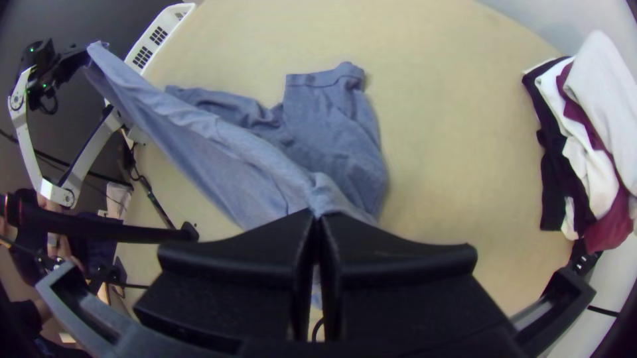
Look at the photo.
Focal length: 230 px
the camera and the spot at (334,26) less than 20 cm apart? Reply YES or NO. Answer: NO
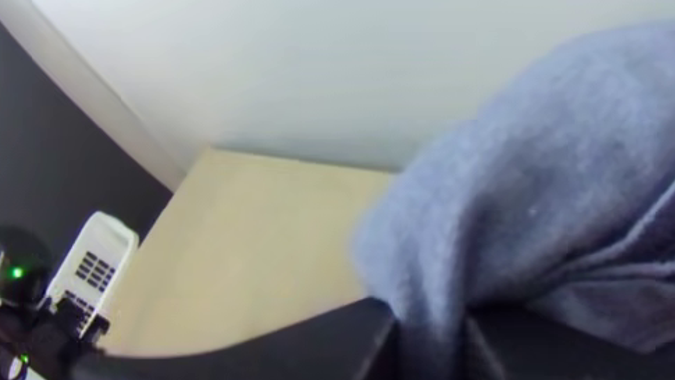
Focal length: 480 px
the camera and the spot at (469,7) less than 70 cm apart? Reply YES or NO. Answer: YES
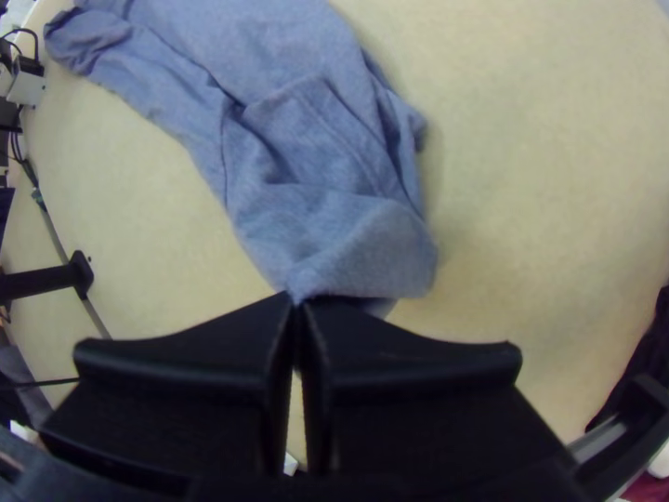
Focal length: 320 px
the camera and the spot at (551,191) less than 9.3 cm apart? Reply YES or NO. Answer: NO
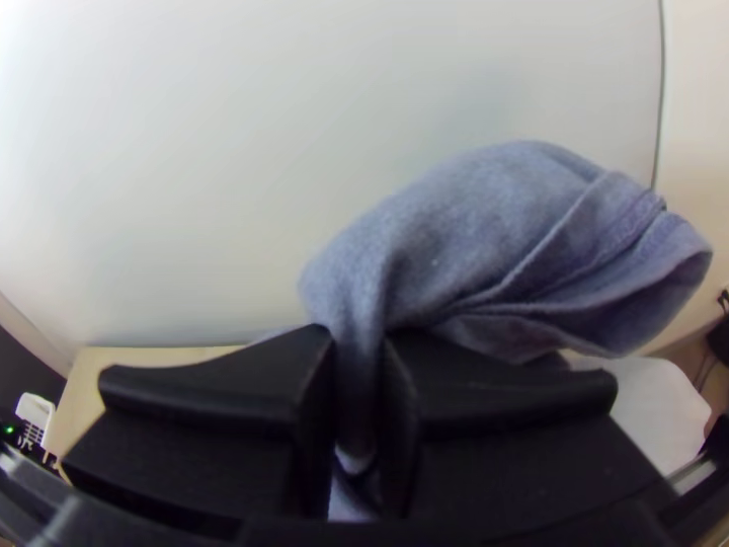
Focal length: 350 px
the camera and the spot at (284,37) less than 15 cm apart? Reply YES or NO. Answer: NO
